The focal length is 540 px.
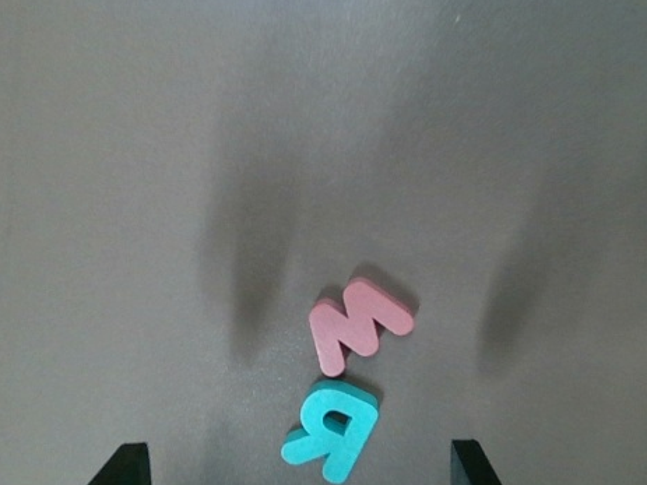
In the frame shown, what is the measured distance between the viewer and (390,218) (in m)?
0.178

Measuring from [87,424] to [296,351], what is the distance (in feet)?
0.294

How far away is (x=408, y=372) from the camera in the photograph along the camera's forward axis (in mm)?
187

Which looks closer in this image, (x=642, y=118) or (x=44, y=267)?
(x=642, y=118)

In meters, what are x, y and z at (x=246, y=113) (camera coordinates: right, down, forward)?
(-0.025, -0.042, 0.178)

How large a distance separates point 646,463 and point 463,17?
0.163m

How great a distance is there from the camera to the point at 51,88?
18.6 centimetres

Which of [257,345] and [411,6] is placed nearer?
[411,6]

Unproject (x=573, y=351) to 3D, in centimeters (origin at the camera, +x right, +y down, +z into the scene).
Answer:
(8.4, 3.7, 17.8)

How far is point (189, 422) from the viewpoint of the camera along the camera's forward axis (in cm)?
20.3

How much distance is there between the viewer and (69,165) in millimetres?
190

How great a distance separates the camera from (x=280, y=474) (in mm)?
202

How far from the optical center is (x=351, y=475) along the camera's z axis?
7.78 inches

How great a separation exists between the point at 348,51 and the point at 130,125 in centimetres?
7.7

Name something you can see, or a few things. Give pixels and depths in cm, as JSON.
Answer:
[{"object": "teal foam capital", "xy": [333, 431], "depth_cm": 18.7}]

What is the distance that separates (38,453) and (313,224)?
14.6 centimetres

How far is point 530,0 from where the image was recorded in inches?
6.34
